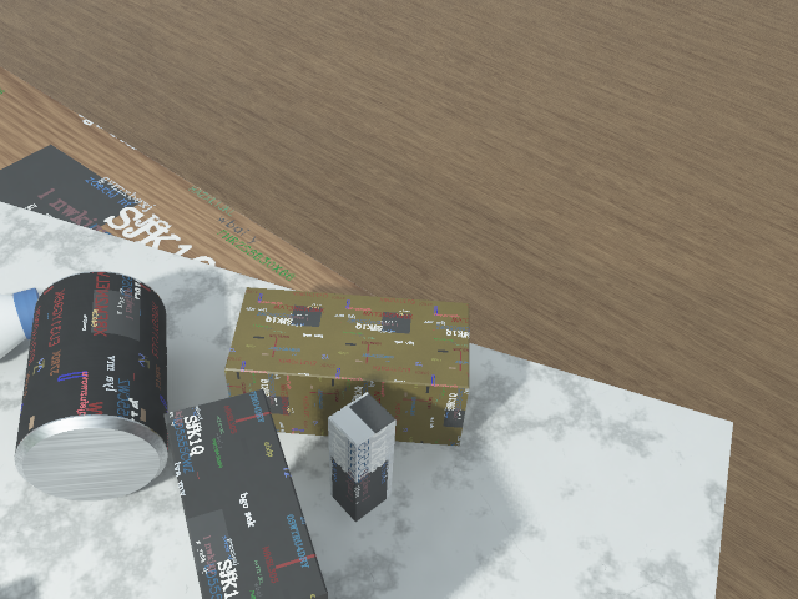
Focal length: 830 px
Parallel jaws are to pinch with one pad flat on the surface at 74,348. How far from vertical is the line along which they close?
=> 6°
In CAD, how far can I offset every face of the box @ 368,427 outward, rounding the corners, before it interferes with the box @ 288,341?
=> 0.8 inches
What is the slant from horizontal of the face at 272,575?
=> 0°
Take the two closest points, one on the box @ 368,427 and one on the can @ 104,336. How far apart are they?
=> 3.3 inches
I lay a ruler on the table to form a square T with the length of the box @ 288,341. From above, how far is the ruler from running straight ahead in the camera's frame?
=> 4°
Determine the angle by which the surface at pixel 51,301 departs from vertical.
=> 57°
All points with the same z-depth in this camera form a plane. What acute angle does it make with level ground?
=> 44°
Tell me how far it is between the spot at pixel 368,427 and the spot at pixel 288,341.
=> 3.3 inches
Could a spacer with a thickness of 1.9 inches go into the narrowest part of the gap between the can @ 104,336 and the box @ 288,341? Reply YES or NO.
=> NO
